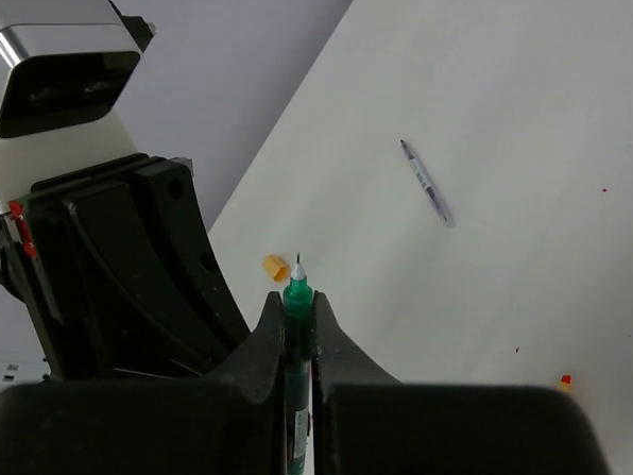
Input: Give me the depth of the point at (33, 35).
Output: 112 mm.
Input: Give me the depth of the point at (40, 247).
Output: 133 mm.
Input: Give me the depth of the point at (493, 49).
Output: 460 mm.
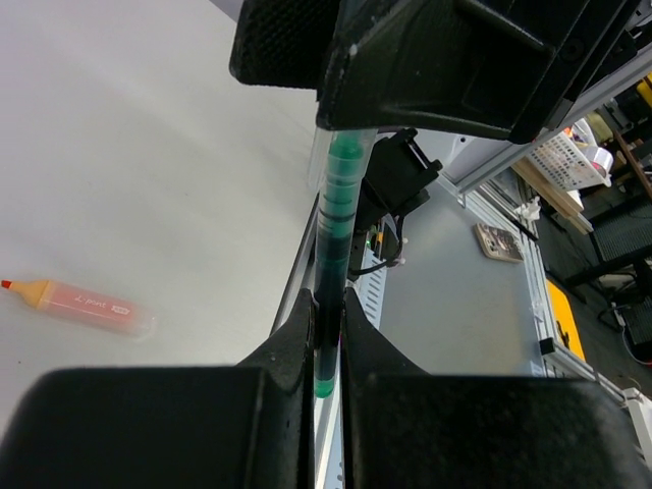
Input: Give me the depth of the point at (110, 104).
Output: 410 mm.
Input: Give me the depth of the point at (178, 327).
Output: 345 mm.
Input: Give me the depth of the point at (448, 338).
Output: 579 mm.
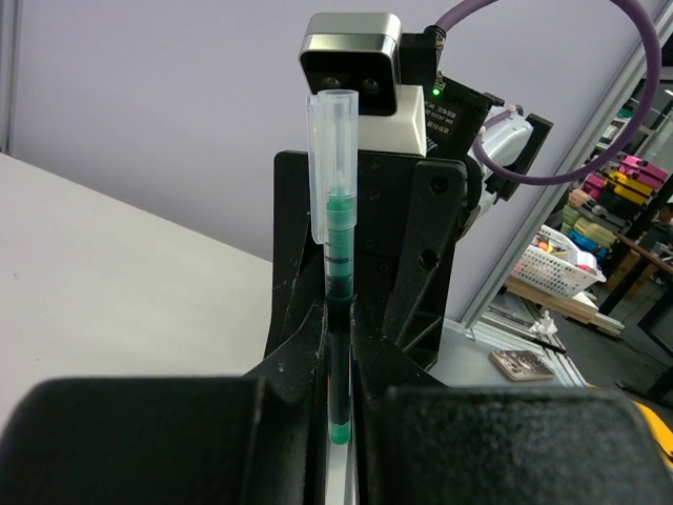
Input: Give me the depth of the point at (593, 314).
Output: 1142 mm.
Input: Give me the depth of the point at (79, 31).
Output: 719 mm.
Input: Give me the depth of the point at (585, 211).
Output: 5035 mm.
